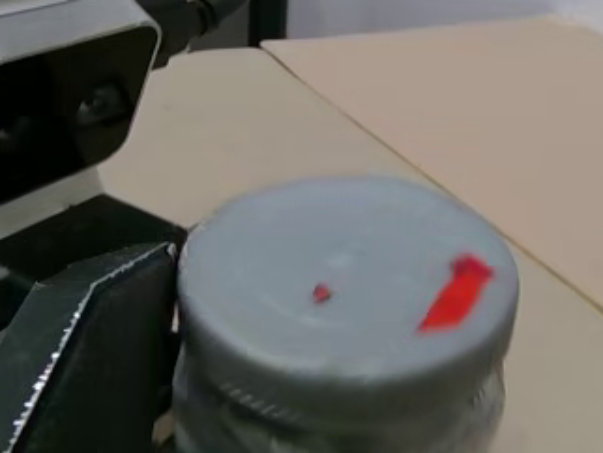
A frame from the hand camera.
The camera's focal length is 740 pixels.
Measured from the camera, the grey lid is 86 mm away.
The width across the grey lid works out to 43 mm.
